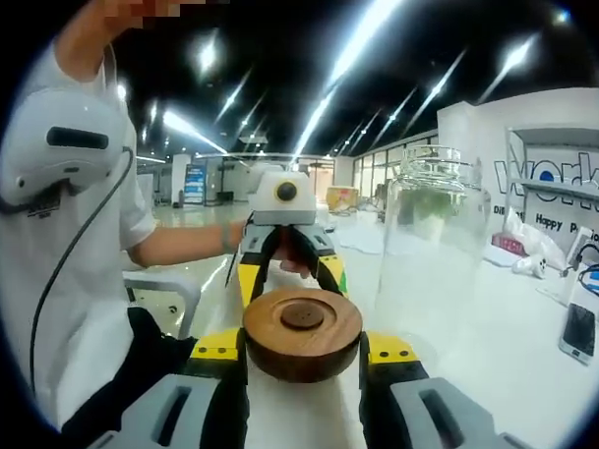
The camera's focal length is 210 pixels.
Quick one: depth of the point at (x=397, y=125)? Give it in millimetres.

4072 millimetres from the camera.

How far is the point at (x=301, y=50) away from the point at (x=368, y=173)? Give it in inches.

They're about 156.8 inches apart.

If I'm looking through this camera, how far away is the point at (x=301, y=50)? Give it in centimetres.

It's roughly 213.7 centimetres from the lens.

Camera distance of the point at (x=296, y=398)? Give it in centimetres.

Roughly 10.5 centimetres from the viewpoint.

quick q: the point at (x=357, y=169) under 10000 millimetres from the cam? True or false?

True.

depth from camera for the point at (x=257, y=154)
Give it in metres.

That's 5.548 metres.

